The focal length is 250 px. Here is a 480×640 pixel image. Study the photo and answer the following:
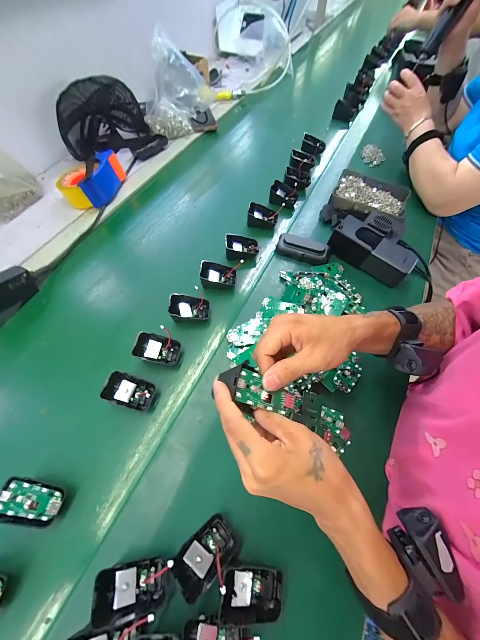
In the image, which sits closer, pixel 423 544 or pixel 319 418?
pixel 423 544

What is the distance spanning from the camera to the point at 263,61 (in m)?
1.02

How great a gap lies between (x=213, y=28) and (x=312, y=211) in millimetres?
1108

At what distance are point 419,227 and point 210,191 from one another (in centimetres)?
73.8

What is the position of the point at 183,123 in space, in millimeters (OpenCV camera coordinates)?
(-169, -589, 736)

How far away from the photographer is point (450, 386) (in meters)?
0.26

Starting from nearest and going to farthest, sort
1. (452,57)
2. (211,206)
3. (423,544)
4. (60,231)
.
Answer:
1. (423,544)
2. (60,231)
3. (452,57)
4. (211,206)

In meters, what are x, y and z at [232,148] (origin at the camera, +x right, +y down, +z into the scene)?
(-0.025, -0.593, 0.849)

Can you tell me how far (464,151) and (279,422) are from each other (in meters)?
0.77

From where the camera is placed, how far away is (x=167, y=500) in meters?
0.30

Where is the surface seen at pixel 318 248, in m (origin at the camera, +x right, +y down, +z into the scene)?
(0.157, -0.144, 0.491)

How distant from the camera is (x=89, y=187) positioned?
1.797 feet

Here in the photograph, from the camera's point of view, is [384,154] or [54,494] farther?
[384,154]

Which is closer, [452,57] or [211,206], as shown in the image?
[452,57]

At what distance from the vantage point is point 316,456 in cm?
21.0

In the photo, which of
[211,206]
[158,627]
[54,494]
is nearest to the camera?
[158,627]

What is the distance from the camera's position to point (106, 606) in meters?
0.24

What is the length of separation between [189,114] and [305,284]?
0.67 meters

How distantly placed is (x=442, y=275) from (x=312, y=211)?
0.43m

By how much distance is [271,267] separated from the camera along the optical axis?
19.41 inches

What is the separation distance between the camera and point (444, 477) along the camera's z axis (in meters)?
0.23

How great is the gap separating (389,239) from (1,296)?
2.331 ft

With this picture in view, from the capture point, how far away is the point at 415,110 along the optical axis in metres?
0.61
